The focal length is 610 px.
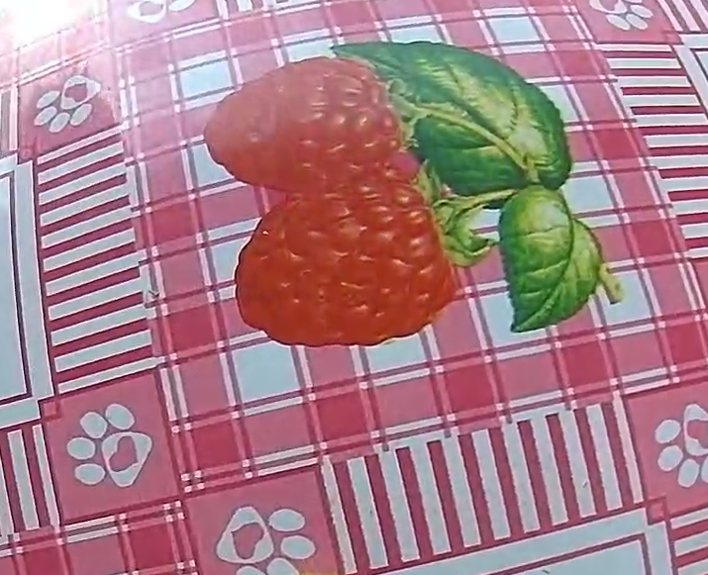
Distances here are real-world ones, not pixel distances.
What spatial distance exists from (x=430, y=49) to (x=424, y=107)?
2.0 cm

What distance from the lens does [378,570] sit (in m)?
0.113

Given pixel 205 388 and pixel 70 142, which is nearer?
pixel 205 388

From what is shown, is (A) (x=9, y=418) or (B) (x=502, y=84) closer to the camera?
(A) (x=9, y=418)

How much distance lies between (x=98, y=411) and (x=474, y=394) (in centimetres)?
8.1

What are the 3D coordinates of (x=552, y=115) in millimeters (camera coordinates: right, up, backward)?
(49, 46, -145)

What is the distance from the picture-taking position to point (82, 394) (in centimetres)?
12.5

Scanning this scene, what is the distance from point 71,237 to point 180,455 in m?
0.060

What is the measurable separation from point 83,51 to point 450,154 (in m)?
0.105

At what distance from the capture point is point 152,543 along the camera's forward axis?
11.5 cm

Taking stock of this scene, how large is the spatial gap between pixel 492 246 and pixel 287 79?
2.57 inches

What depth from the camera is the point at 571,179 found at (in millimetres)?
140

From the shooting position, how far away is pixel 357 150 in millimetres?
142

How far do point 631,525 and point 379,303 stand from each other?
0.239 feet

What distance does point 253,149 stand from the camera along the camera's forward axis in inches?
5.60

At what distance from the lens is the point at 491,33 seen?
6.05 inches

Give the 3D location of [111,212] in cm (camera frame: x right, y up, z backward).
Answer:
(-5.7, 2.0, -13.8)

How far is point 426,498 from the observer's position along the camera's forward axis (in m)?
0.118

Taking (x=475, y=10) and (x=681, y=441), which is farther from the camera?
(x=475, y=10)

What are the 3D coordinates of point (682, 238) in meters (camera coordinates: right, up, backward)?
(0.080, 0.017, -0.135)

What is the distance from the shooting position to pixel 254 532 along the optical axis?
116mm
